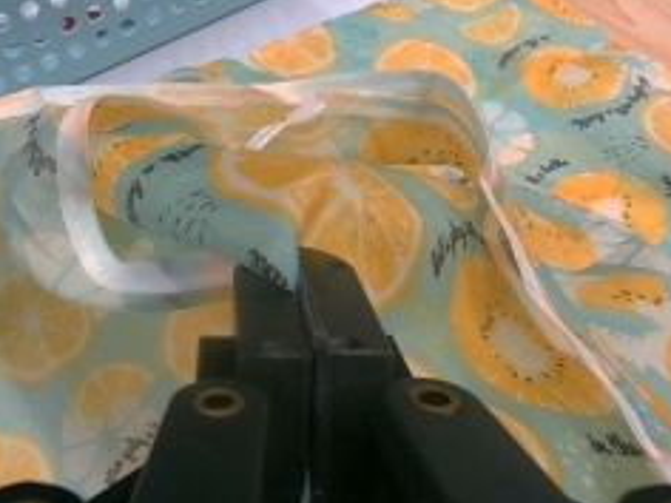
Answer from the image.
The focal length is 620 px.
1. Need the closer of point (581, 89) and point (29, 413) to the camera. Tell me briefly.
Point (29, 413), by the look of it.
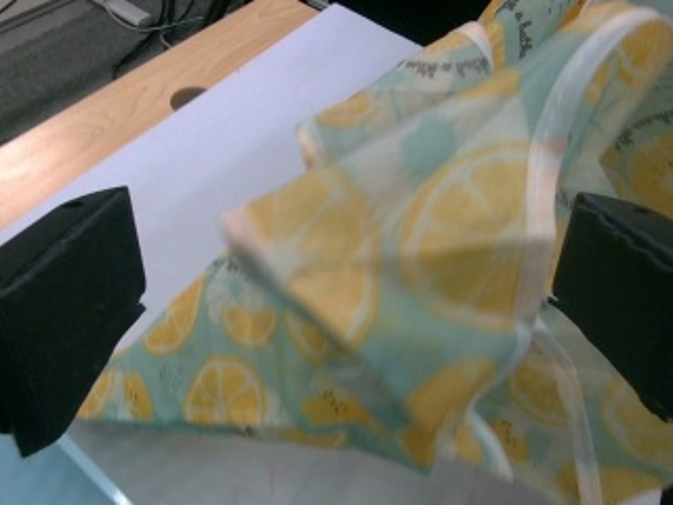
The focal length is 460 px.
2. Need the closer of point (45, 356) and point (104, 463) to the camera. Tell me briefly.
Point (45, 356), by the look of it.
